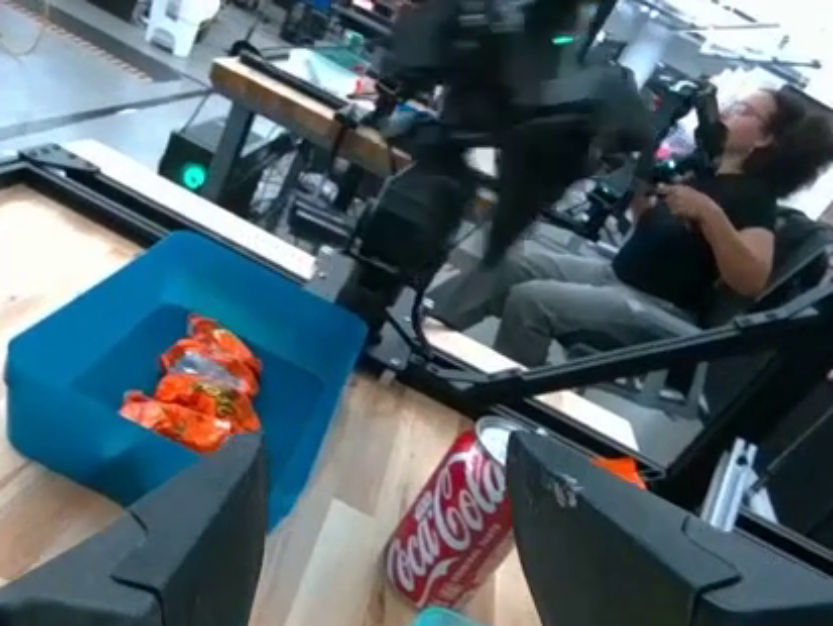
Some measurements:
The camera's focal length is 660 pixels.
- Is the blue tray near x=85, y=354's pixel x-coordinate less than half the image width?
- yes
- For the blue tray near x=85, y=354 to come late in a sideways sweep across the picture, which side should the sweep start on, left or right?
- right
